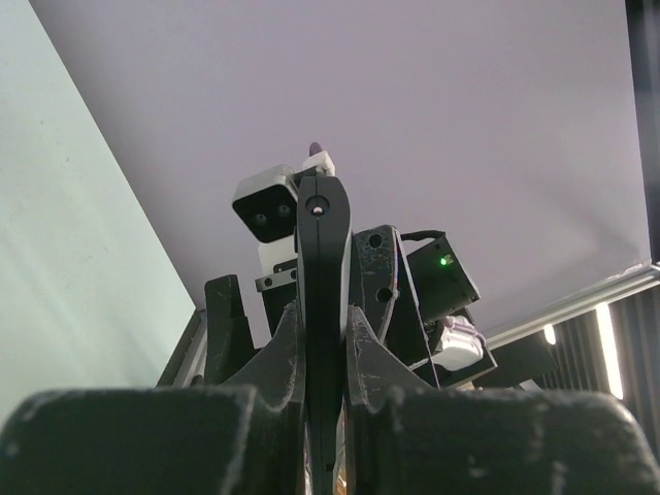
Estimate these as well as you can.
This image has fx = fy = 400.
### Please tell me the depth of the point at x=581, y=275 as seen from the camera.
875 mm

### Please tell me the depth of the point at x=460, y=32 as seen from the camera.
678 mm

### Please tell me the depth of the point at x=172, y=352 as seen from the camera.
576 mm

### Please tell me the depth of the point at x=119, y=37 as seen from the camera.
628 mm

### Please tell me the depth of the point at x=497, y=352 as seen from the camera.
1003 mm

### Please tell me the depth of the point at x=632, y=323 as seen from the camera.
2769 mm

